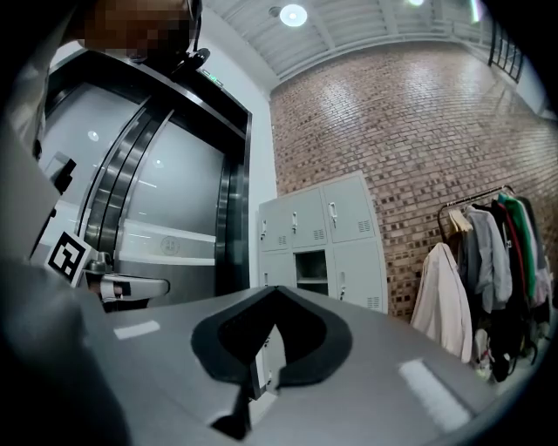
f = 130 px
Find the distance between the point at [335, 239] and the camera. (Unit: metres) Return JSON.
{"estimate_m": 0.740}

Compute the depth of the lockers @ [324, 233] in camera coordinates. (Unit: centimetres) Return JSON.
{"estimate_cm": 78.6}

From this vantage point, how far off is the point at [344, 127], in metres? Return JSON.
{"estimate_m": 1.239}

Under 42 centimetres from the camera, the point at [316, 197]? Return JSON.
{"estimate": false}

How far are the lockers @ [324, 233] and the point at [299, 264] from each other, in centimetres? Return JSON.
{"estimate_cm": 28.7}

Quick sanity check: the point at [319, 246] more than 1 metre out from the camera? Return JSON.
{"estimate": false}

